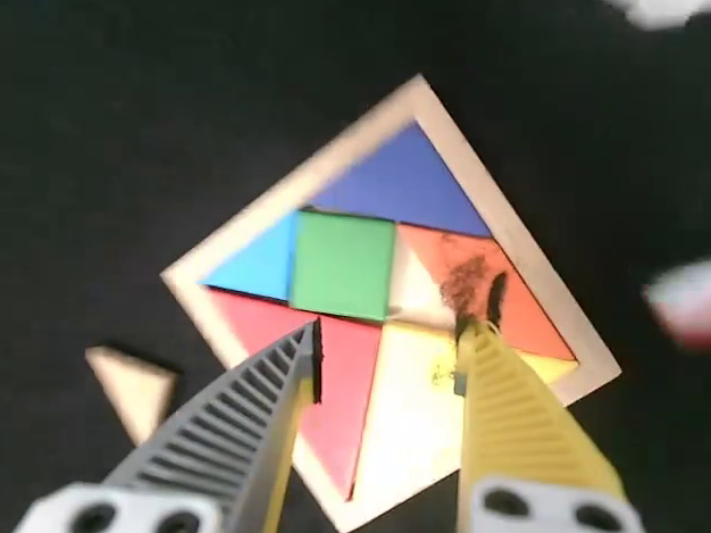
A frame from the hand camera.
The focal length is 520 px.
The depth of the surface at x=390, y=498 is 7.8 inches.
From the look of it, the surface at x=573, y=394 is 7.2 inches from the camera.
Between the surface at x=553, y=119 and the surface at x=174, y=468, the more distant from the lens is the surface at x=553, y=119.
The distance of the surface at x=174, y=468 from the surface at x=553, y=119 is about 6.2 inches.
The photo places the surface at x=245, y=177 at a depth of 7.7 inches.
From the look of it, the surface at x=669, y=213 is 6.9 inches from the camera.
